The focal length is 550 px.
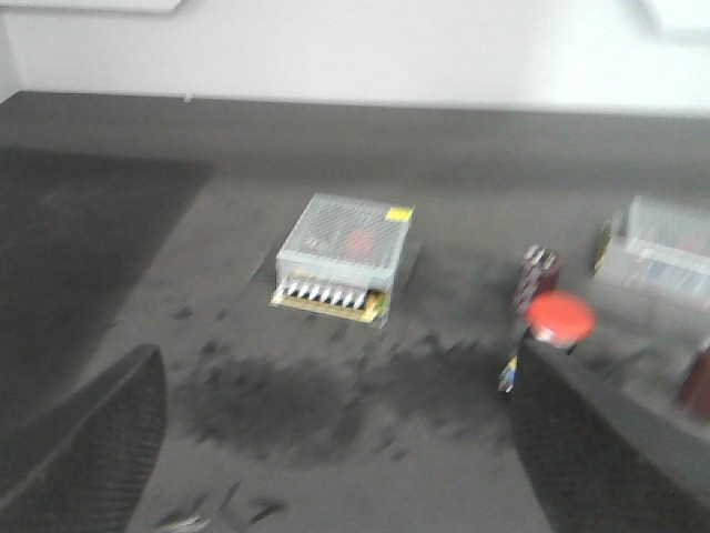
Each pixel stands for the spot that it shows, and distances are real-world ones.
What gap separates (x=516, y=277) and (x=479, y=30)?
1.626 ft

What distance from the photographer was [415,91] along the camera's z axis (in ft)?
2.97

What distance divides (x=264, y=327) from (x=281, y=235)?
5.36 inches

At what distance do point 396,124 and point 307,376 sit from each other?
52.5cm

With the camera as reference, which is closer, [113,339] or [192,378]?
[192,378]

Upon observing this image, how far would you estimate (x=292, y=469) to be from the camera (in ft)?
1.09

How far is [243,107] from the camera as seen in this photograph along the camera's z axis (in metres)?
0.86

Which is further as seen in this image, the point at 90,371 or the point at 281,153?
the point at 281,153

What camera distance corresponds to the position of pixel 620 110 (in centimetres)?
93.0

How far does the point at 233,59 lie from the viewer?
861 millimetres

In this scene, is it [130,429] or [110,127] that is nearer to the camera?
[130,429]

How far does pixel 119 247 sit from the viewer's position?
52.2 cm

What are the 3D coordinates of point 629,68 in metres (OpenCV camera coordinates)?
(0.467, -0.283, 0.897)

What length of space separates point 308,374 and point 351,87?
2.002 feet

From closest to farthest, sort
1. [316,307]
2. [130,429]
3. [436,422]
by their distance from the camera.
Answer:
[130,429] < [436,422] < [316,307]

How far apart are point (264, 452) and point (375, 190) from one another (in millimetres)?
371

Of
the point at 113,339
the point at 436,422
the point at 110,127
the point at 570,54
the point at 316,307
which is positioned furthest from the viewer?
the point at 570,54

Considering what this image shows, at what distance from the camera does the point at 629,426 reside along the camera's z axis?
7.9 cm

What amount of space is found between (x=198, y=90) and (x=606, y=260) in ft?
2.18

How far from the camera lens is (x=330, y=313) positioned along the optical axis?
45.2 cm

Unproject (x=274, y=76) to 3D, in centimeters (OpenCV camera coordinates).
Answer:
(-10.8, -26.7, 88.0)

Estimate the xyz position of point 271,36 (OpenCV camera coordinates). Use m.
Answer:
(-0.109, -0.316, 0.843)

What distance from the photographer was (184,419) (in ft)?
1.18
